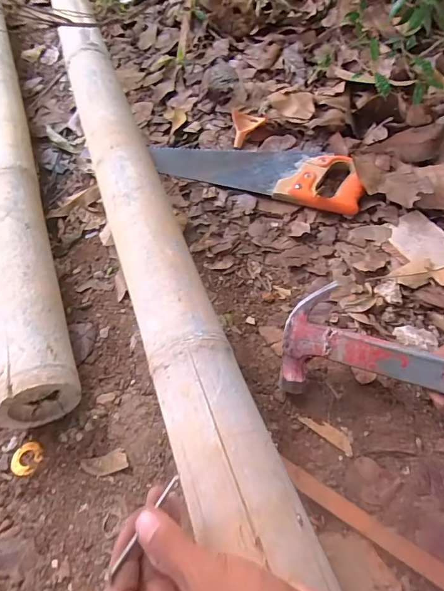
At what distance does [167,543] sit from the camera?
0.277 m

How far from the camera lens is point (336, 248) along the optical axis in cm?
58.0

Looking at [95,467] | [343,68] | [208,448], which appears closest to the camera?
[208,448]

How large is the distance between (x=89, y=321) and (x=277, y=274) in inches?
10.19

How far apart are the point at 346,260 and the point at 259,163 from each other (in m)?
0.214

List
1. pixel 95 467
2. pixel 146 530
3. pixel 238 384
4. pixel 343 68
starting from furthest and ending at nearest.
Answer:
pixel 343 68, pixel 95 467, pixel 238 384, pixel 146 530

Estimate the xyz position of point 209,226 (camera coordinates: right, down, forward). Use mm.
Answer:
(-19, -108, 611)

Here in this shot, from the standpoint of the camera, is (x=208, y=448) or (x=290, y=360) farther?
(x=290, y=360)

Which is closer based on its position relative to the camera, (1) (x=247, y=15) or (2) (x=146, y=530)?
(2) (x=146, y=530)

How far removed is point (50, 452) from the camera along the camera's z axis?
1.505 ft

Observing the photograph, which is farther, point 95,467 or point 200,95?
point 200,95

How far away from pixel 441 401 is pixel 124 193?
399 mm

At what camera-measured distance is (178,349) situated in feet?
1.244

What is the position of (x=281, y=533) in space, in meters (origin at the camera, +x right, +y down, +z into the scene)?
(0.040, 0.162, 0.321)

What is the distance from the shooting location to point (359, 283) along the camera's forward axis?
550 mm

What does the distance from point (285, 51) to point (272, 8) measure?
0.413 ft

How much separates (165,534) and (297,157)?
1.768 ft

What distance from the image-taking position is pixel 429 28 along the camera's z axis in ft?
2.424

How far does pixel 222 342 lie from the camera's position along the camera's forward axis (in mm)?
396

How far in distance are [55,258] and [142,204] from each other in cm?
21.5

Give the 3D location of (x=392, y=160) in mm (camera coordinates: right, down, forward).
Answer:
(262, -210, 612)

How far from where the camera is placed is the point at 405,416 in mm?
474

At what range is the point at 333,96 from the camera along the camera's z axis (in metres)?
0.665
